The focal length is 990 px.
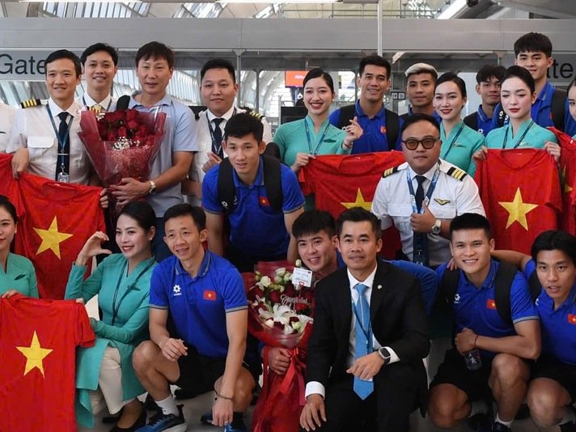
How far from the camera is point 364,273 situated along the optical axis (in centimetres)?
528

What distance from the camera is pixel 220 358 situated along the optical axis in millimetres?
5778

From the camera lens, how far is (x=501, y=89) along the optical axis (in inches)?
278

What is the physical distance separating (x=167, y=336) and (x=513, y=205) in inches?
93.0

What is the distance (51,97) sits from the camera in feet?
22.0

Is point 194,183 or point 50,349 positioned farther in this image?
point 194,183

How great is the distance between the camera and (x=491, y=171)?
6409 millimetres

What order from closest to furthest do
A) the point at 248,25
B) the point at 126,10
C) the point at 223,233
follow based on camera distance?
the point at 223,233 < the point at 248,25 < the point at 126,10

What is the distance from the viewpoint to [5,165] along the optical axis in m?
6.48

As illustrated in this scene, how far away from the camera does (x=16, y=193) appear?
6526 mm

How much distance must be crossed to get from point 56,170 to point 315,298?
2200 millimetres

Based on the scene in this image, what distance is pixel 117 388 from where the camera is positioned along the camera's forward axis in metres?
5.74

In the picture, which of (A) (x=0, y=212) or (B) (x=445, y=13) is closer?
(A) (x=0, y=212)

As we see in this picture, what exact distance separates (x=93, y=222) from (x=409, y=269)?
2145 millimetres

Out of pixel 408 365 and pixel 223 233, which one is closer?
pixel 408 365

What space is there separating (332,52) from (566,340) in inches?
387

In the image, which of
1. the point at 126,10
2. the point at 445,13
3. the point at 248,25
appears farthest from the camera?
the point at 126,10

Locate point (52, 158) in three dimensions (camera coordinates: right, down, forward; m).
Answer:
(-1.60, -0.39, 6.63)

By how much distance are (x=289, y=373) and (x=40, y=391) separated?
1.43 metres

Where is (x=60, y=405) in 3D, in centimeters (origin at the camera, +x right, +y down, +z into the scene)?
(-128, 106, 560)

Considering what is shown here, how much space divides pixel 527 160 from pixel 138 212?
2.49 m

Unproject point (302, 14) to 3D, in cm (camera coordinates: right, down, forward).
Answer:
(22, -316, 1530)

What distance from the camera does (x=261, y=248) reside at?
612 centimetres
